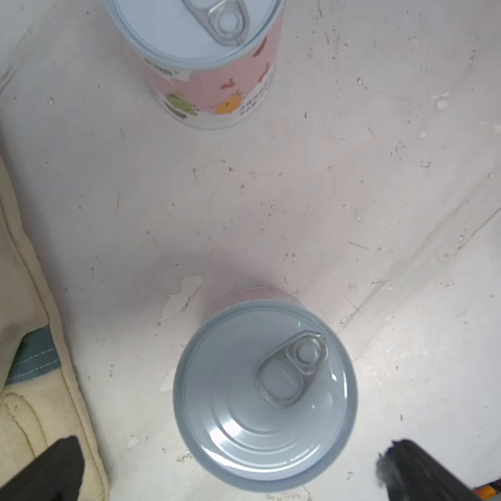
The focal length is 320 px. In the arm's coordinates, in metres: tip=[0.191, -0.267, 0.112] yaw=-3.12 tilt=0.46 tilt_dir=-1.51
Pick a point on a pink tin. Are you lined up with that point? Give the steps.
Pink tin: at (265, 391)
Where the gripper would land: (240, 408)
Offset right in the image: about 0.010 m
Offset up in the image: about 0.007 m
Image right, in the arm's axes = (cos(yaw), sin(yaw)) = (cos(-3.12), sin(-3.12)) = (-1.000, -0.022)
Image up, in the arm's axes = (-sin(yaw), cos(yaw)) = (0.022, -1.000)
Move = offset right * image right + offset up * image up = 0.010 * (-1.000, -0.022) + 0.007 * (0.022, -1.000) = (-0.010, -0.007) m
Goal = tip + move = (0.191, -0.267) + (-0.010, -0.007) = (0.181, -0.274) m
Length of the move = sqrt((-0.010)^2 + (-0.007)^2) = 0.012 m
Lined up (within 0.02 m)? 0.012 < 0.02, so yes
